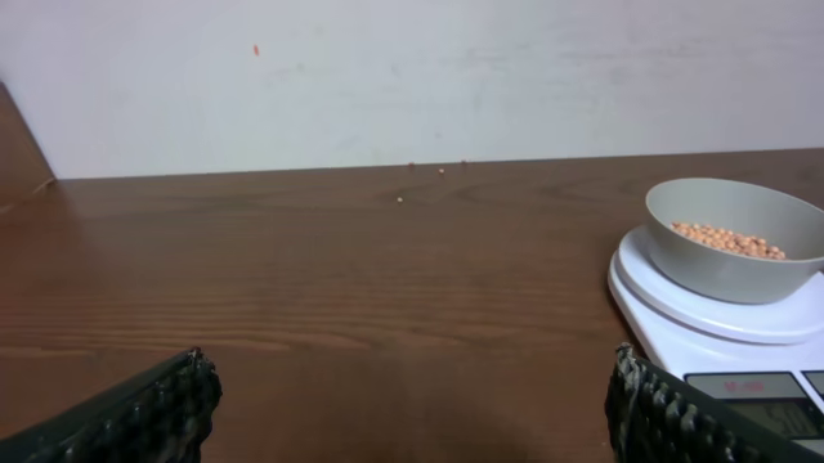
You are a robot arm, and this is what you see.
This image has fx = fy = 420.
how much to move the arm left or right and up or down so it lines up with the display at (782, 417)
Shift 20.8 centimetres right and 12.5 centimetres down.
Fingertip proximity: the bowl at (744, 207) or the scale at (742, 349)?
Closest is the scale.
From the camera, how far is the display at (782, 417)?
23.5 centimetres.
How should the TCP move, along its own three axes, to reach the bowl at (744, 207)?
Shift 26.6 centimetres right, 5.7 centimetres down and 24.0 centimetres forward.
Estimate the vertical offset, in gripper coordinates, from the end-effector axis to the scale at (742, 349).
The gripper should go 11.5 centimetres down.
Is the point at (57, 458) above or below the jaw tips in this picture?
The point at (57, 458) appears below the jaw tips in the picture.
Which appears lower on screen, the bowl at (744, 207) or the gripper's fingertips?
In the image, the gripper's fingertips appear lower than the bowl at (744, 207).
